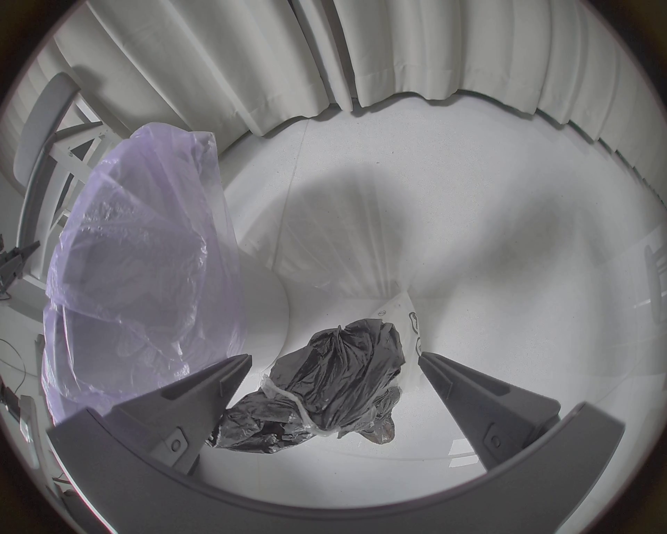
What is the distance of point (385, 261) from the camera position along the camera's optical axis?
0.238 metres

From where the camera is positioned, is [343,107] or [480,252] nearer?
[480,252]

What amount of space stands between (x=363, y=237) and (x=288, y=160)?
289 mm

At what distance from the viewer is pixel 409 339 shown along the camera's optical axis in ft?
0.533

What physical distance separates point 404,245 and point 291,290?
0.177 m

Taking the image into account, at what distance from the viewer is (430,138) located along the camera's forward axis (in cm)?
29.4

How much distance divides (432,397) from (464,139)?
0.462 meters

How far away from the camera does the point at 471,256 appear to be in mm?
206

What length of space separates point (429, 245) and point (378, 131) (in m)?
0.300

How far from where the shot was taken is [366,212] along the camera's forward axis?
0.274m

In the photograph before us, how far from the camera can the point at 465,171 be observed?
249mm

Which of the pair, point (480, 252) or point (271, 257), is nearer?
point (480, 252)

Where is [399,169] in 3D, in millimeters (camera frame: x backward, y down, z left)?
(-286, -174, -121)

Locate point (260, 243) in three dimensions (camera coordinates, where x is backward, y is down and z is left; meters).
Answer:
(-0.315, -0.044, 0.132)

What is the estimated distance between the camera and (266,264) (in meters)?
0.296

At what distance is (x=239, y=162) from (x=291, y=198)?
30.3cm

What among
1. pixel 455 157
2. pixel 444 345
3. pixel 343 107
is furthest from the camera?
pixel 343 107

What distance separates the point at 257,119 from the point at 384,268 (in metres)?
0.528

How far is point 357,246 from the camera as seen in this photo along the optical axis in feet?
0.849

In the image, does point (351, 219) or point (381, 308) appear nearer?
point (381, 308)

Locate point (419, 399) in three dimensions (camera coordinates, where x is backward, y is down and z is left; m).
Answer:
(-0.168, 0.156, -0.102)

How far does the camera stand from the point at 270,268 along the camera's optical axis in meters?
0.289

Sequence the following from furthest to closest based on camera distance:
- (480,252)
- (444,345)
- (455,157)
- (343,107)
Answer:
1. (343,107)
2. (455,157)
3. (480,252)
4. (444,345)
